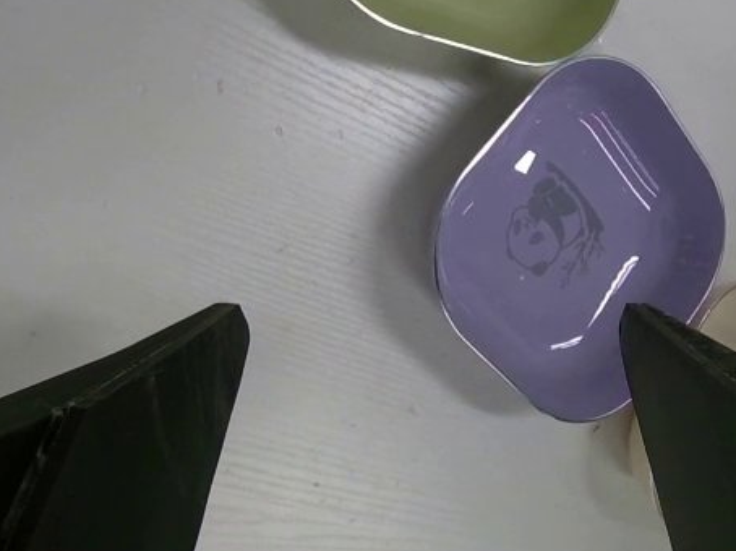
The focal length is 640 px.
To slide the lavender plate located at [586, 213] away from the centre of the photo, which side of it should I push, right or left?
left

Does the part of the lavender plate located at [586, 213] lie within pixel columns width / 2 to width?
yes

